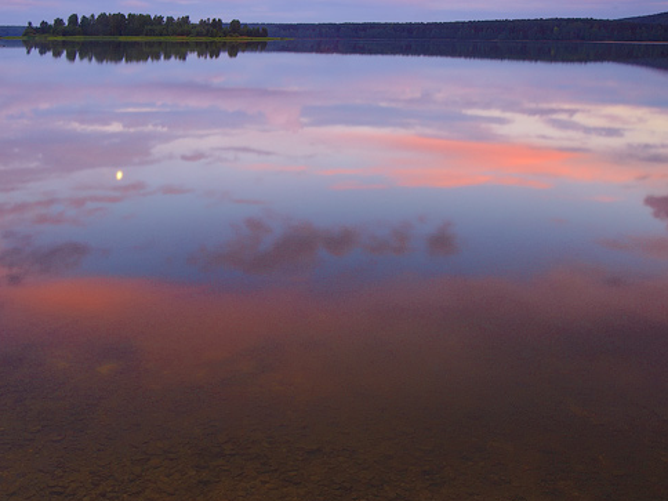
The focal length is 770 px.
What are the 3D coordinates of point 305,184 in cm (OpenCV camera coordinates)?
(-71, -165, 1867)

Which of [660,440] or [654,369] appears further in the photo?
[654,369]

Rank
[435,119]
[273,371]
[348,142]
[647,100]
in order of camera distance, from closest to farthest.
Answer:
[273,371], [348,142], [435,119], [647,100]

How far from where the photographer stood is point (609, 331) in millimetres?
10155

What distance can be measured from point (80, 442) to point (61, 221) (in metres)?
8.36

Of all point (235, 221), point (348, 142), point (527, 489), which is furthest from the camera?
point (348, 142)

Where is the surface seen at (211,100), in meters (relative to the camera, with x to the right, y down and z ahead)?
(-6.87, -8.48, 42.29)

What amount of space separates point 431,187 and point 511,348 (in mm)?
9460

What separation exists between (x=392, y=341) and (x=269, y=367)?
168 centimetres

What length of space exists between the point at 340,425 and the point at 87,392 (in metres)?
2.67

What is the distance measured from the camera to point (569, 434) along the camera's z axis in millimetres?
7714

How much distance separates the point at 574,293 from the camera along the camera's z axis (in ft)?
37.8

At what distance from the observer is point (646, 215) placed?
1635cm

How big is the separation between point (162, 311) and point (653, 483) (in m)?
6.20

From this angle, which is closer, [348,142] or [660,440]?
[660,440]

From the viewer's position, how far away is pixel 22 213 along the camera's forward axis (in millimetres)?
15268

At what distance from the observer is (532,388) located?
8.56 metres

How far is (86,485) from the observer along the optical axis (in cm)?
657

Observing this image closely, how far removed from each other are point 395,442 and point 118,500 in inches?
101

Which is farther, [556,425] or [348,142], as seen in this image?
[348,142]

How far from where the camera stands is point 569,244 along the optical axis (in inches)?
552

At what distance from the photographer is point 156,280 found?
37.6 ft

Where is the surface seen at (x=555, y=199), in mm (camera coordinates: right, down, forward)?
(5018, -1194, 17584)
